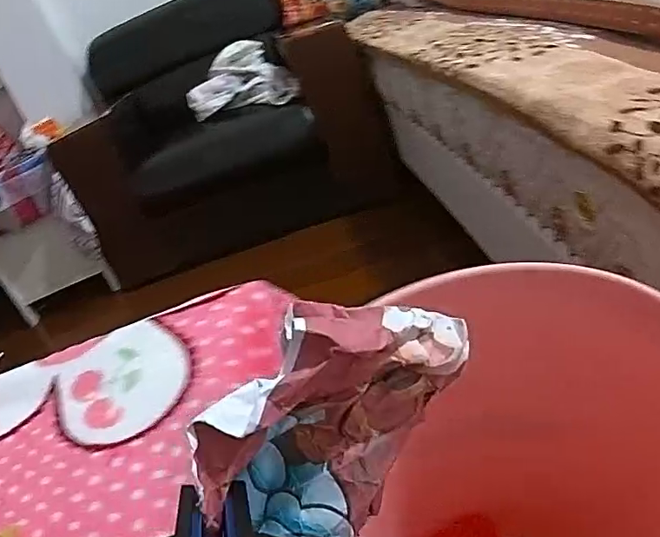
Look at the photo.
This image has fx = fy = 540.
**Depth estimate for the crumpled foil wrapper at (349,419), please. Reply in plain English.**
Looking through the camera, the crumpled foil wrapper at (349,419) is about 12.3 cm away.

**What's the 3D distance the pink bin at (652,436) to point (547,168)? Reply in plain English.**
A straight line from the pink bin at (652,436) to point (547,168) would be 46.6 cm long.

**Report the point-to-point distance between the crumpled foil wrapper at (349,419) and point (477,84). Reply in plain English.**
Taking depth into account, the crumpled foil wrapper at (349,419) and point (477,84) are 72.9 cm apart.

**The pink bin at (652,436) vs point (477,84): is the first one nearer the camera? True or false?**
True

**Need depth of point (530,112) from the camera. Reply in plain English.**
The distance from the camera to point (530,112) is 61.3 cm.

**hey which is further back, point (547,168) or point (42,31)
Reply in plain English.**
For point (547,168) versus point (42,31), the deeper object is point (42,31).

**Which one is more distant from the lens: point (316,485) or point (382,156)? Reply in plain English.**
Between point (316,485) and point (382,156), the one lying at greater depth is point (382,156).

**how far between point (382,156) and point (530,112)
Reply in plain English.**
As the crow flies, point (382,156) to point (530,112) is 89.6 cm.

